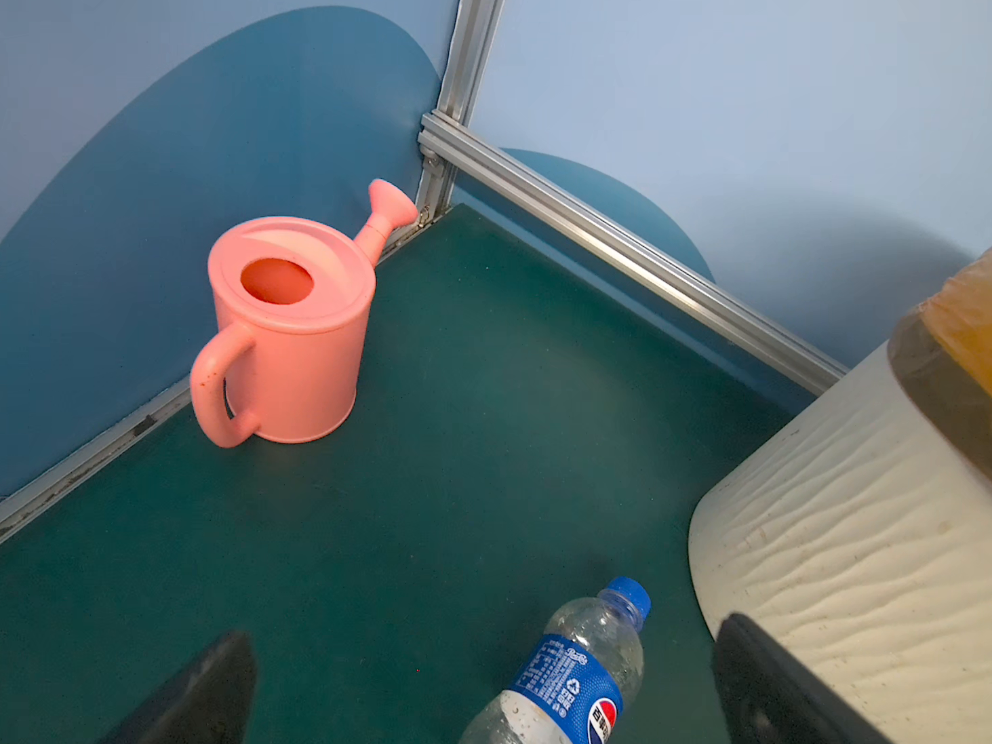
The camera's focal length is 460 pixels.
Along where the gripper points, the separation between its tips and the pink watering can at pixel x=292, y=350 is 18.5 cm.
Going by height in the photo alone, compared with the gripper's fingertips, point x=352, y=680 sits lower.
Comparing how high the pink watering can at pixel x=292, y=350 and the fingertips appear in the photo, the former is higher.
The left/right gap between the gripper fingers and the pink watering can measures 10.3 cm to the left.
